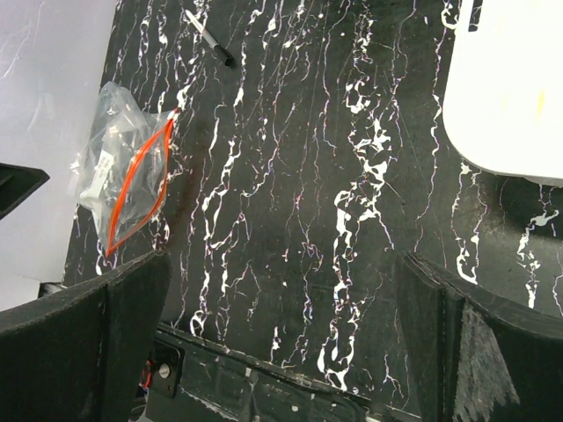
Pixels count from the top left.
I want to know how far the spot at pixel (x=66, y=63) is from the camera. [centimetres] About 75.4 cm.
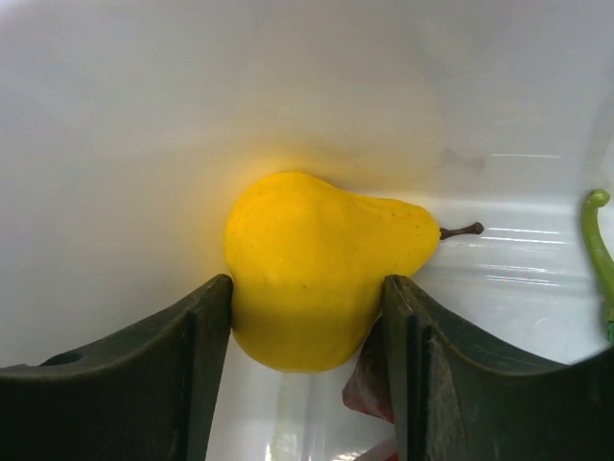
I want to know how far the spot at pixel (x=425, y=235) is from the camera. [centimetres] About 15.5 cm.
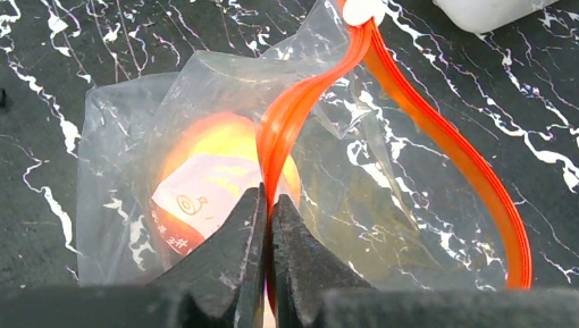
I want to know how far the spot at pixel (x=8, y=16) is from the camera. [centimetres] About 40.9 cm.
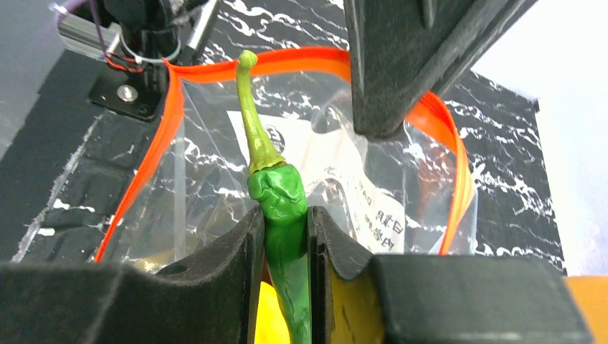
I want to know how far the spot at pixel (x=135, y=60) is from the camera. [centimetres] About 35.8 cm.
